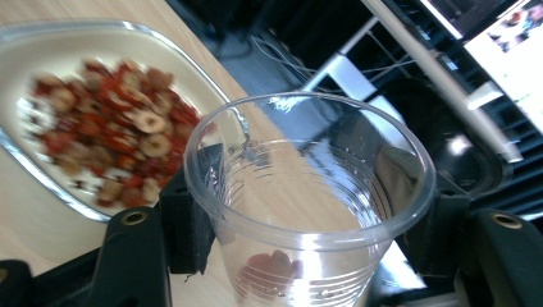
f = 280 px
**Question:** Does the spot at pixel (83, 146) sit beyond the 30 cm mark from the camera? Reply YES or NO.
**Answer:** NO

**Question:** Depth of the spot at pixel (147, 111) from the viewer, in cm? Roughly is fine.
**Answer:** Roughly 16 cm.

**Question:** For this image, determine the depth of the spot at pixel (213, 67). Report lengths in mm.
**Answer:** About 469 mm.

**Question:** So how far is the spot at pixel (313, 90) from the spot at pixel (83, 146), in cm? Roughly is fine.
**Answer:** Approximately 197 cm.

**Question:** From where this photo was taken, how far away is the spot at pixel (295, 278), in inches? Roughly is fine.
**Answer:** I'd estimate 3 in.

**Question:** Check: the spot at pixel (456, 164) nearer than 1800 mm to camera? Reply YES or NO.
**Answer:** YES

